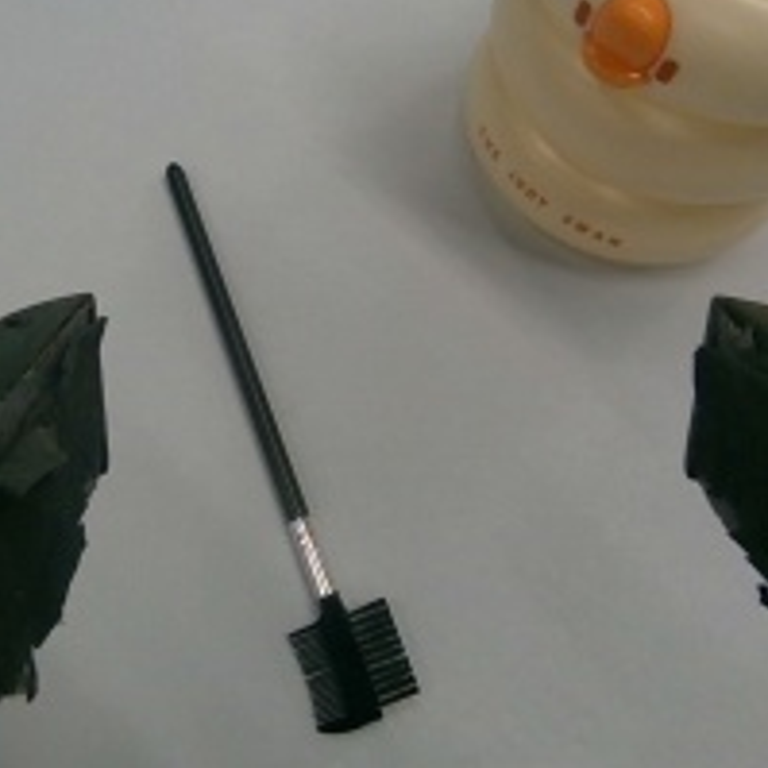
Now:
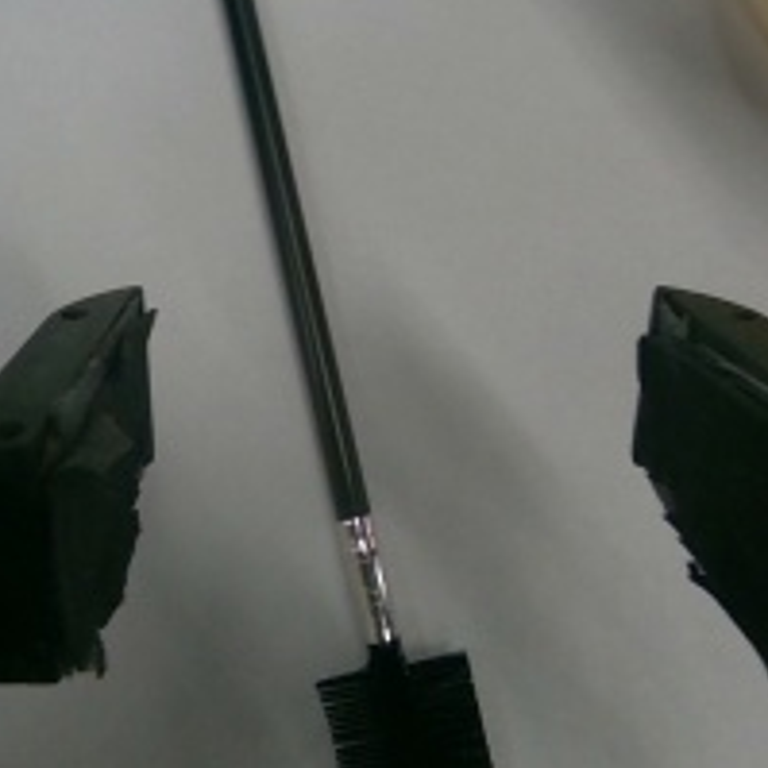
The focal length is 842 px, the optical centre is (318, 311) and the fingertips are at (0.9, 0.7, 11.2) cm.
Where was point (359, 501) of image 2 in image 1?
[300, 505]
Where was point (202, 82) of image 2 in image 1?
[173, 272]
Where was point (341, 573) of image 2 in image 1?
[295, 559]
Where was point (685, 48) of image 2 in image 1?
[465, 217]
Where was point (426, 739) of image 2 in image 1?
[366, 660]
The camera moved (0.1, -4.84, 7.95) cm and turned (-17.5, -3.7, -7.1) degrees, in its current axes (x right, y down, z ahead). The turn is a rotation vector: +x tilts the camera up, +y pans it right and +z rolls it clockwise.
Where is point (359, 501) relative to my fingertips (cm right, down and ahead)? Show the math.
Match in image 1: (300, 505)
Lens distortion: small
Corrected for the turn = (300, 505) rotated by (17.5, 3.7, 7.1) degrees = (347, 245)
Shift in y = 245 - 501 = -256 px
Pixels from centre = 245 - 311 = -66 px
Depth = (focal length × move down - pixels from centre × move ahead) / shift = (842 × (-4.84) - (-66) × 7.95) / (-256) = (-4075.28 - (-524.7)) / (-256) = -3550.58 / (-256) = 13.9 cm
Right of the camera = (x - centre x) × depth / focal length = (359 - 318) × 13.9 / 842 = 0.7 cm
Down from the camera = (y - centre y) × depth / focal length = (501 - 311) × 13.9 / 842 = 3.1 cm
Offset = (right, down, depth) - fingertips = (0.7, 3.1, 13.9) - (0.9, 0.7, 11.2) = (-0.2, 2.4, 2.7) cm
Between the fingers? no
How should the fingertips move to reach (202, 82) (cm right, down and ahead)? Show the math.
Match in image 1: (173, 272)
Lens distortion: small
Corrected for the turn = (173, 272) rotated by (17.5, 3.7, 7.1) degrees = (244, -12)
Shift in y = -12 - 82 = -94 px
Pixels from centre = -12 - 311 = -323 px
Depth = (focal length × move down - pixels from centre × move ahead) / shift = (842 × (-4.84) - (-323) × 7.95) / (-94) = (-4075.28 - (-2567.85)) / (-94) = -1507.43 / (-94) = 16.0 cm
Right of the camera = (x - centre x) × depth / focal length = (202 - 318) × 16.0 / 842 = -2.2 cm
Down from the camera = (y - centre y) × depth / focal length = (82 - 311) × 16.0 / 842 = -4.4 cm
Offset = (right, down, depth) - fingertips = (-2.2, -4.4, 16.0) - (0.9, 0.7, 11.2) = (-3.1, -5.1, 4.8) cm
Between the fingers? no
